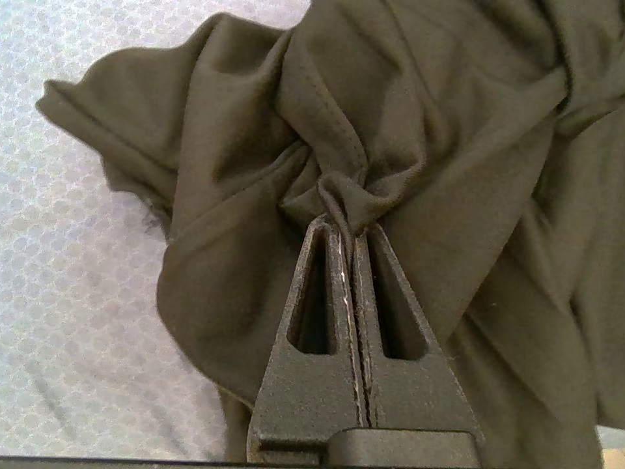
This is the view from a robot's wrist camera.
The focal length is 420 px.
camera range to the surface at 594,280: 14.7 centimeters
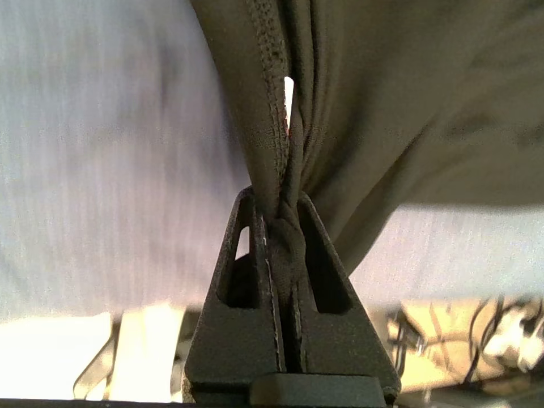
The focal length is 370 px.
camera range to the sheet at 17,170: 12.8 centimeters
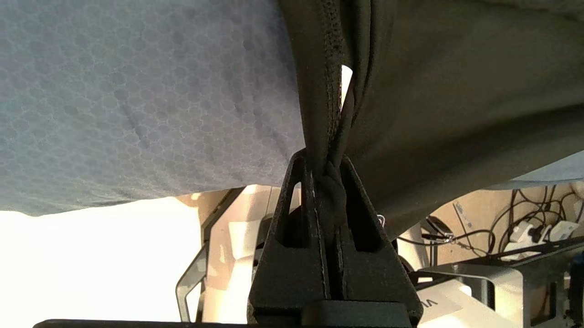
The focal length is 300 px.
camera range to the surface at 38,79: 14.6 centimeters
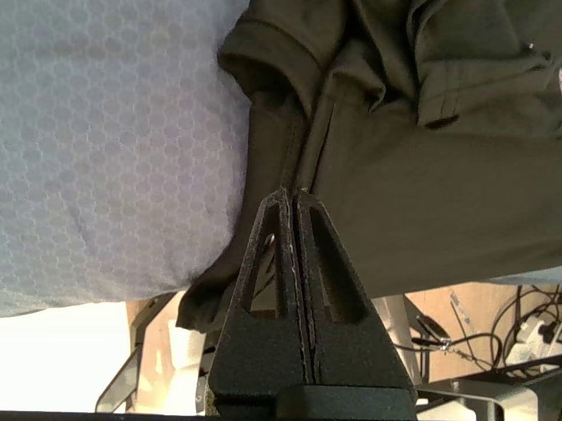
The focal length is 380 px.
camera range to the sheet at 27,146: 15.1 centimeters
